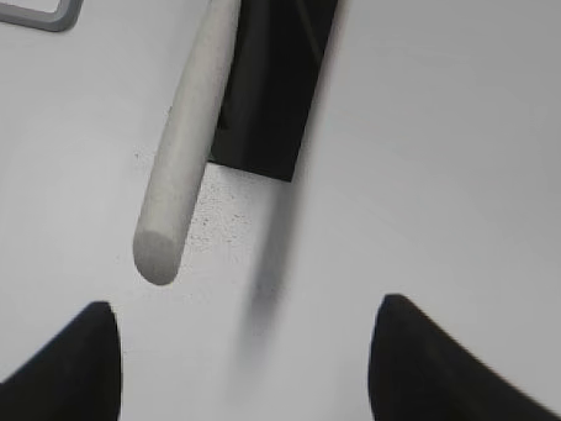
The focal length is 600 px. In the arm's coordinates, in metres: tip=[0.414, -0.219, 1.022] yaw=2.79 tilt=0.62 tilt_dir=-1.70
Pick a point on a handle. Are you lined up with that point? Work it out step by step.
Handle: at (184, 148)
Spot straight below the gripper: (302, 334)
Error right in the picture ≈ -0.035 m
Error up in the picture ≈ 0.070 m
Picture right, in the arm's axes = (cos(yaw), sin(yaw)) = (cos(2.79), sin(2.79)) = (-0.939, 0.344)
Picture up, in the arm's axes = (-sin(yaw), cos(yaw)) = (-0.344, -0.939)
Move = error right × picture right + error up × picture up = -0.035 × (-0.939, 0.344) + 0.070 × (-0.344, -0.939) = (0.009, -0.078) m
New position = tip + move = (0.414, -0.219) + (0.009, -0.078) = (0.423, -0.297) m
Length of the move = √(0.009² + (-0.078)²) = 0.079 m
Lined up (within 0.02 m)? 0.079 ≥ 0.02, so no
